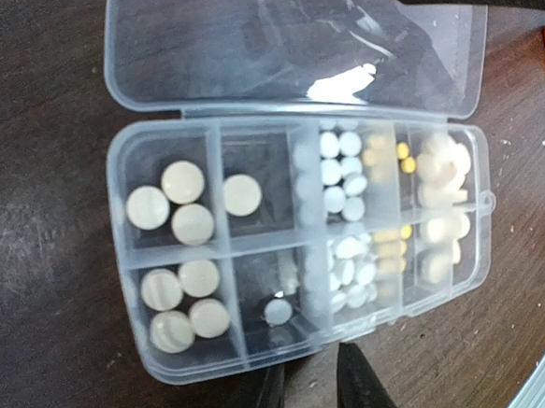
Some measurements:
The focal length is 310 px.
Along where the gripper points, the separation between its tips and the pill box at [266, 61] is 0.038 meters.
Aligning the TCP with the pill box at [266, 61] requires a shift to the left.
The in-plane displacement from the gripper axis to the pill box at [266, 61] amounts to 0.014 meters to the left and 0.087 meters up.
